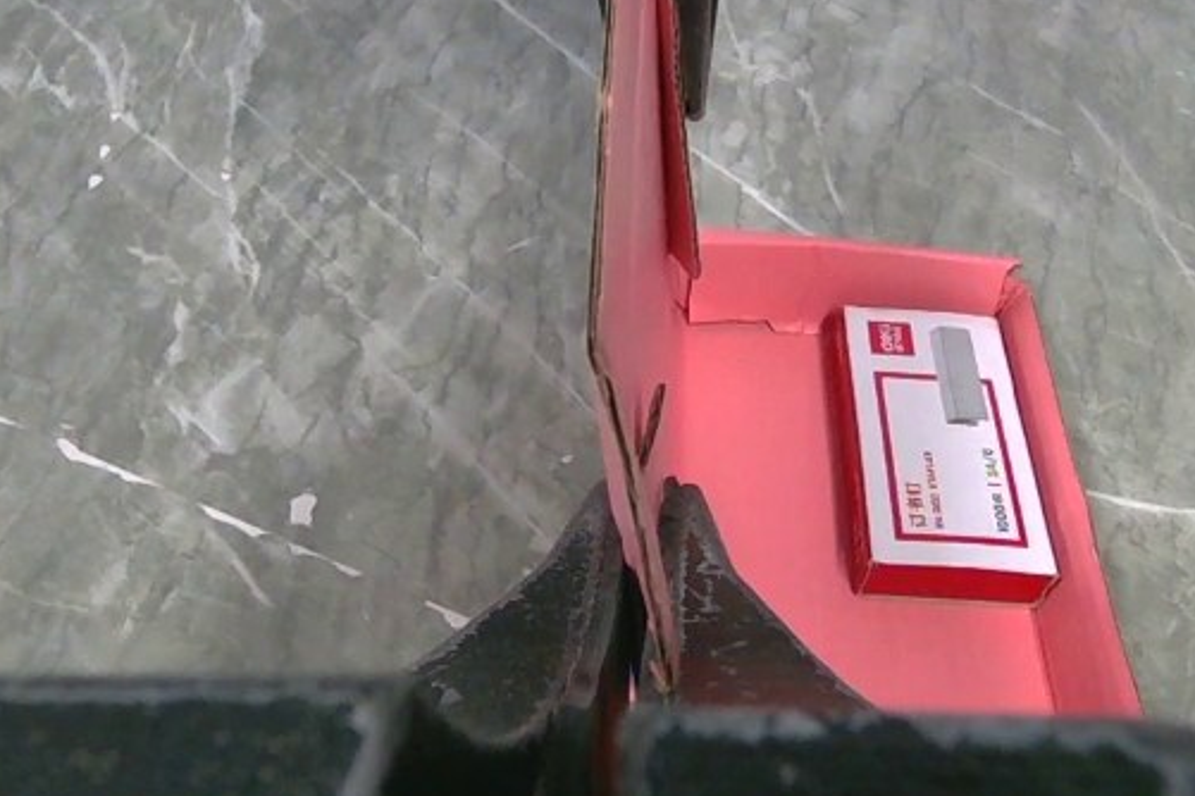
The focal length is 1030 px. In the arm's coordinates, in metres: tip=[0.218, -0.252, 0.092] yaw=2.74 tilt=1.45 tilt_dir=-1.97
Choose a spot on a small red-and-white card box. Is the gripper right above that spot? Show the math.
Small red-and-white card box: at (940, 504)
Where the gripper would land: (669, 664)
Error right in the picture: about 0.055 m
Error up in the picture: about 0.024 m
Picture right, in the arm's axes = (cos(yaw), sin(yaw)) = (cos(2.74), sin(2.74)) = (-0.920, 0.391)
Picture up, in the arm's axes = (-sin(yaw), cos(yaw)) = (-0.391, -0.920)
Move = error right * picture right + error up * picture up = 0.055 * (-0.920, 0.391) + 0.024 * (-0.391, -0.920) = (-0.060, -0.001) m
New position = tip + move = (0.218, -0.252) + (-0.060, -0.001) = (0.158, -0.253) m
Length of the move = sqrt((-0.060)^2 + (-0.001)^2) = 0.060 m
Lined up (within 0.02 m)? 0.060 >= 0.02, so no
